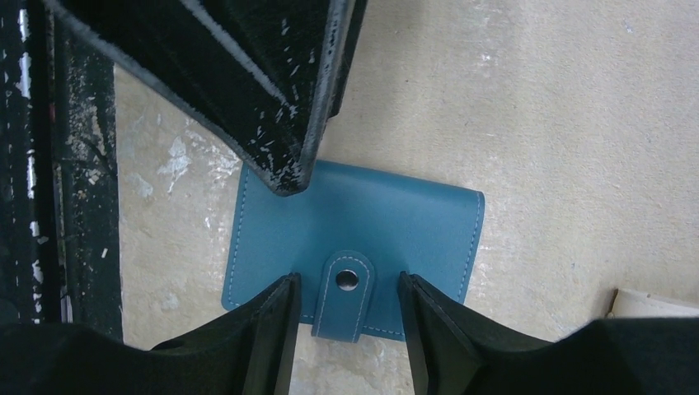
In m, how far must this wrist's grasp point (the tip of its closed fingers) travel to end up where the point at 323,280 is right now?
0.01

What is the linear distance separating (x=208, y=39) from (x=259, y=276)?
0.325 feet

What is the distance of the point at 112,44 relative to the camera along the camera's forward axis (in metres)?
0.08

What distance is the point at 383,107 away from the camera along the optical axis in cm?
16.8

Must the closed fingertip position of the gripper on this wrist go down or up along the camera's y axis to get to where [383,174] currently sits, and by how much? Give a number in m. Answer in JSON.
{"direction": "up", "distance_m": 0.048}

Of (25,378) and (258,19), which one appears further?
(258,19)

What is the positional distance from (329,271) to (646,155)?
0.544 ft

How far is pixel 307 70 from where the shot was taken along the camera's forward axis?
0.09 meters

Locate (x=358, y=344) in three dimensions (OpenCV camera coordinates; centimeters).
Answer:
(0.2, 7.3, 18.1)

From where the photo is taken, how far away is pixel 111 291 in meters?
0.19

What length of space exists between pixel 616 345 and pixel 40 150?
0.22 meters

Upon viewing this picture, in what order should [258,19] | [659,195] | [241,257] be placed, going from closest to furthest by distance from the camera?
[258,19], [241,257], [659,195]

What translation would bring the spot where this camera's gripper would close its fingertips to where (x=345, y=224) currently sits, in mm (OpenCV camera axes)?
(-2, -26, 8)

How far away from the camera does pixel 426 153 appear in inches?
6.75

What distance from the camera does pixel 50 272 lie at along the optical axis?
0.574 feet

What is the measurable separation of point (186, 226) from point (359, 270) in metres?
0.09

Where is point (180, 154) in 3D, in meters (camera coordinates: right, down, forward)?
(-0.083, -0.022, 0.168)

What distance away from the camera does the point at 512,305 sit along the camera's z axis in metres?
0.18

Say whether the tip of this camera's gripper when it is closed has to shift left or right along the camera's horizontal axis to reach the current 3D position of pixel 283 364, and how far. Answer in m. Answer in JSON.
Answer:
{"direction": "left", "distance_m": 0.019}

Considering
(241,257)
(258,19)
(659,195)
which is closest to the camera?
(258,19)

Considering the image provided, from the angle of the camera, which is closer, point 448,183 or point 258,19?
point 258,19

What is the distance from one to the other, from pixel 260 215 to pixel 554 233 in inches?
5.63

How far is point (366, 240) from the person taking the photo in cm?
15.4

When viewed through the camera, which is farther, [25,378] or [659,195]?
[659,195]

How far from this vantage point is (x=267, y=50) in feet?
0.28

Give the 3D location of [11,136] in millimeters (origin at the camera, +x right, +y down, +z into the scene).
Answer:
(-157, -30, 161)

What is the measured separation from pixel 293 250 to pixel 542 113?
13.4cm
